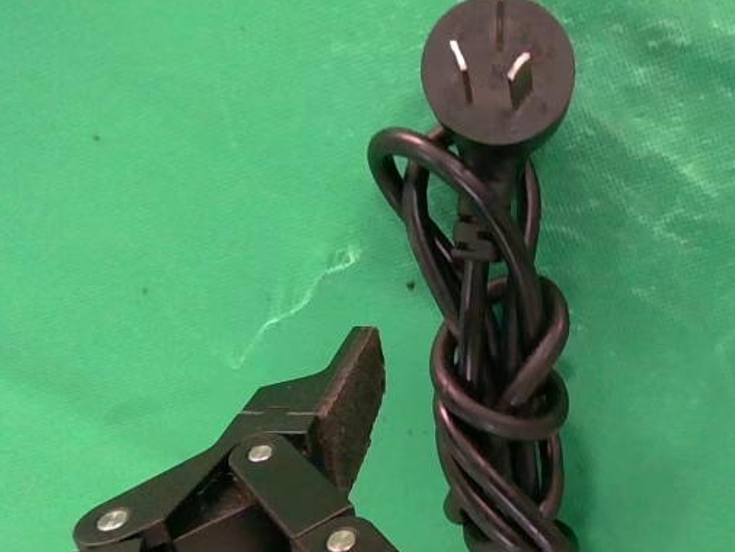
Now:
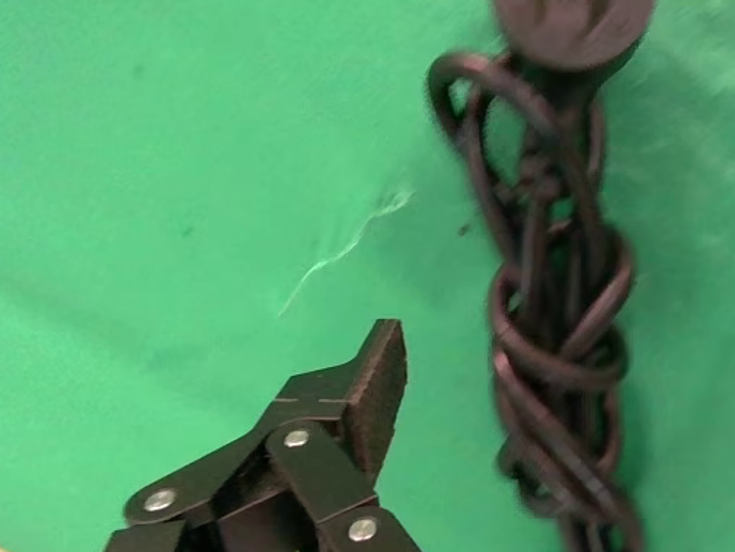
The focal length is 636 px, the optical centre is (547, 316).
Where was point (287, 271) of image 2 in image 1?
[242, 327]
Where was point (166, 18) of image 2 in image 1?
[123, 90]
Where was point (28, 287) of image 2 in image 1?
out of view
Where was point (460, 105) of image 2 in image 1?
[402, 173]
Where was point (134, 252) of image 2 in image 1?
[92, 310]
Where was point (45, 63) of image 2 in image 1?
[5, 132]
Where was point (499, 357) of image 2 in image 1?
[441, 411]
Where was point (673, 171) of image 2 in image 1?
[604, 229]
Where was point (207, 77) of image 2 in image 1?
[163, 145]
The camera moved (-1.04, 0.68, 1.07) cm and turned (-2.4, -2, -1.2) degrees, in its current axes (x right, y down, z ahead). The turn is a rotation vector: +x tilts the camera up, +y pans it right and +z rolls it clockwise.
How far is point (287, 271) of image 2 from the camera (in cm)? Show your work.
Same point in image 1: (242, 327)
Lens distortion: small
Corrected for the turn = (242, 327) rotated by (2.4, 2, 1.2) degrees = (269, 294)
Shift in y = 294 - 271 = 23 px
Pixels from centre = 294 - 316 = -22 px
Depth = (focal length · move down - pixels from centre · move ahead) / shift = (636 · 0.68 - (-22) · 1.07) / 23 = (432.48 - (-23.54)) / 23 = 456.02 / 23 = 19.8 cm
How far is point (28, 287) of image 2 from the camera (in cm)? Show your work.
Same point in image 1: out of view, so can't triangulate
Depth ≈ 20.9 cm
